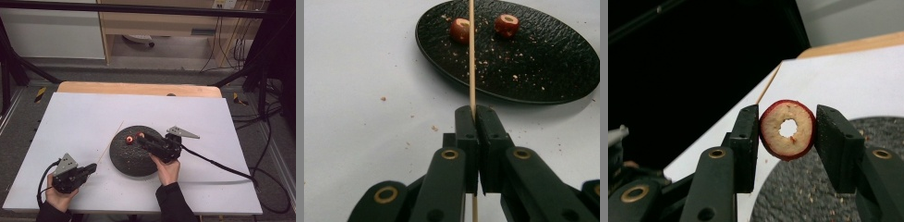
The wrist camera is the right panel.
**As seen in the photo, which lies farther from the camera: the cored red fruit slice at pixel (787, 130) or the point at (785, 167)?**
the cored red fruit slice at pixel (787, 130)

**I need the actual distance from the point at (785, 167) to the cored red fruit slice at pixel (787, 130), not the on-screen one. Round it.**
10 centimeters

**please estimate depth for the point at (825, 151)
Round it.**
9 centimeters

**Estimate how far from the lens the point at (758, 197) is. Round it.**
22 centimeters

